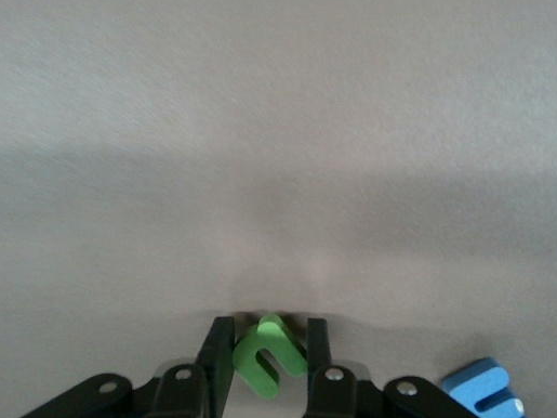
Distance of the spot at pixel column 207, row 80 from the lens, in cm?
15.5 cm
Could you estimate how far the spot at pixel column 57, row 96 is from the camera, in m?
0.159 m
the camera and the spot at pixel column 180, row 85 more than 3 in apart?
Yep
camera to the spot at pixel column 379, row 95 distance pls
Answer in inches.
6.0 in
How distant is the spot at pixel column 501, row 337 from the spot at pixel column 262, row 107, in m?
0.128 m
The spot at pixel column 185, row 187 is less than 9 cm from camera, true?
Nope
